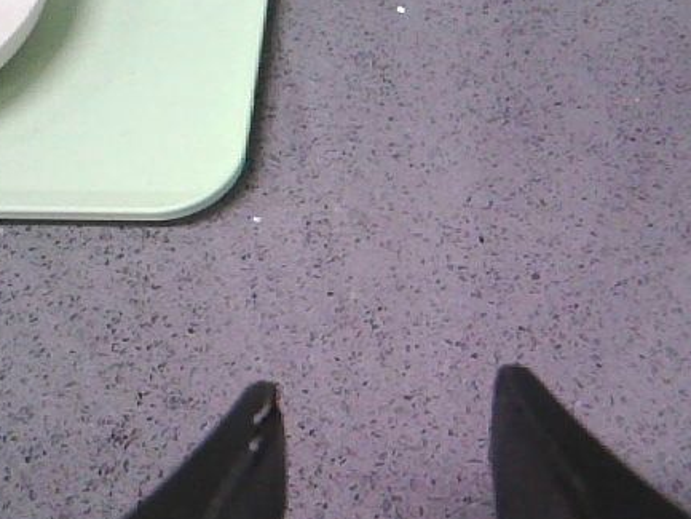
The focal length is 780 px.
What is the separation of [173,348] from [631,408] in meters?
0.17

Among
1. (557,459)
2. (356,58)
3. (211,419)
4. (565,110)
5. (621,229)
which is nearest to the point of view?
(557,459)

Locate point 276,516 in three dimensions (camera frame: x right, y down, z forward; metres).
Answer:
(-0.008, 0.032, 0.101)

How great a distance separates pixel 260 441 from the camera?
0.09 metres

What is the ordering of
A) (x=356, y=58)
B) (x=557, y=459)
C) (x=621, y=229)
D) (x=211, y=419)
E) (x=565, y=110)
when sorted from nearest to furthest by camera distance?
1. (x=557, y=459)
2. (x=211, y=419)
3. (x=621, y=229)
4. (x=565, y=110)
5. (x=356, y=58)

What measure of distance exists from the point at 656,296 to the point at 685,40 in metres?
0.15

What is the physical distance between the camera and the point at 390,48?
15.11 inches

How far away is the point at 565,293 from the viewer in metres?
0.31

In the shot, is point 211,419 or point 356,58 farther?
point 356,58

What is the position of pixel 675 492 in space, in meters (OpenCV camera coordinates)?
(0.112, 0.079, 0.268)

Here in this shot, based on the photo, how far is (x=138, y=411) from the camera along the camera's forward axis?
29.2 centimetres

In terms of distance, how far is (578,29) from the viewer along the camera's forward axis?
1.265 ft

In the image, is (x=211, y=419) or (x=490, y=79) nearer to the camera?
(x=211, y=419)

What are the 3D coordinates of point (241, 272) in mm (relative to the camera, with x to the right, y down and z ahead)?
(-42, 5, 321)

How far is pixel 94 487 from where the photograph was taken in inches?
10.99

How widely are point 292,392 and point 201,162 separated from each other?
0.11m

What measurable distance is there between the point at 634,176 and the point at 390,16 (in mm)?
148

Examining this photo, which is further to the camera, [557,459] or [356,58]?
[356,58]

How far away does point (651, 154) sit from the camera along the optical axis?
1.126 ft

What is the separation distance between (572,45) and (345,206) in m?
0.15

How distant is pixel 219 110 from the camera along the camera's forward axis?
1.191 ft

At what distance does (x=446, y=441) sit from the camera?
281 millimetres

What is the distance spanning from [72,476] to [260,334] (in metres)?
0.08
